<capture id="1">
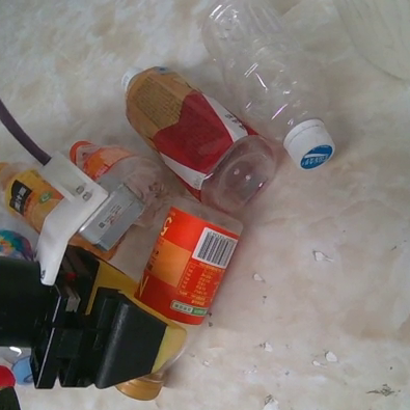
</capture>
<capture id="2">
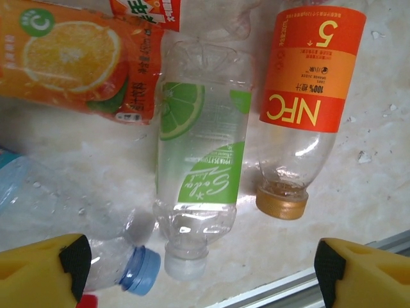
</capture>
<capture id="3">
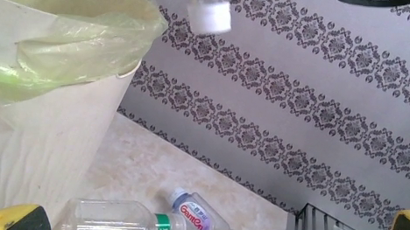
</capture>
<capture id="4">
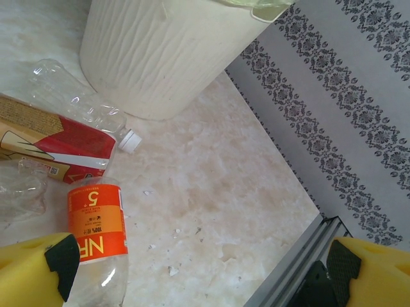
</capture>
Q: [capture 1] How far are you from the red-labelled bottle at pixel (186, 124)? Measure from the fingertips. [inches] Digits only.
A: 10.1
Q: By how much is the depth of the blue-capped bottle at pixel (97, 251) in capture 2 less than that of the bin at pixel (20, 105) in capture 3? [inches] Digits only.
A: 3.5
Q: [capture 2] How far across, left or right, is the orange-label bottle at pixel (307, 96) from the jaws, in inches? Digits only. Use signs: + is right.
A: 2.7
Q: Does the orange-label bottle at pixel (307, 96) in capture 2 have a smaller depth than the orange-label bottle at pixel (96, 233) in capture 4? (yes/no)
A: Yes
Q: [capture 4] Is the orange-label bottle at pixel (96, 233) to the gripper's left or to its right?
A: left
